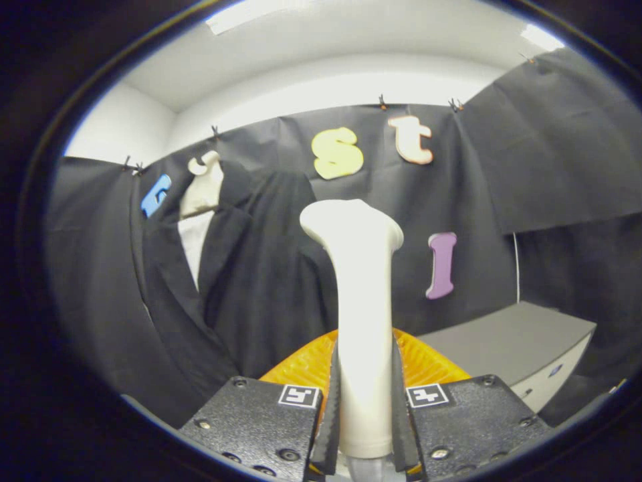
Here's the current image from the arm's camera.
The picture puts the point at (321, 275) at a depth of 34.0 cm.
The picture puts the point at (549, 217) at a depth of 41.7 cm.
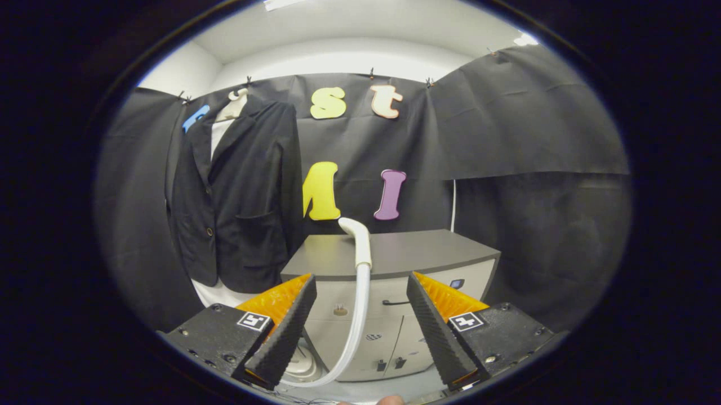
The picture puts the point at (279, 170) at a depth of 42.5 cm.
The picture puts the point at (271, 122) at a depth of 40.5 cm.
